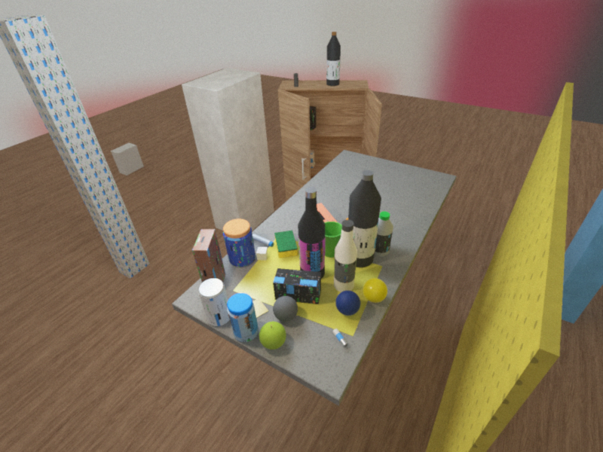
### Compute the depth of the ball located at (374,290) in camera coordinates. Use centimeters.
The camera is 93.7 centimetres from the ball located at (374,290).

### checking depth order, point (332,135) or the bottle located at (345,258) nearer the camera?
The bottle located at (345,258) is closer to the camera.

### How far from the bottle located at (345,258) is the jar located at (243,317) in centimeters?
Somewhere around 30.3 centimetres.

### Tell me the distance from the viewpoint to the jar located at (243,317). Use centimeters.
Maybe 82.9 centimetres.

### What depth does the camera see point (283,285) at in centimeters?
Maybe 95.1 centimetres.

### How much distance separates the camera from point (390,366) in centimeters?
About 178.2 centimetres from the camera.

### Which has the larger distance to the camera, point (338,71) or point (225,228)?
The farther one is point (338,71).

### camera to point (378,208) distance pls
Use centimeters.
About 96.6 centimetres.

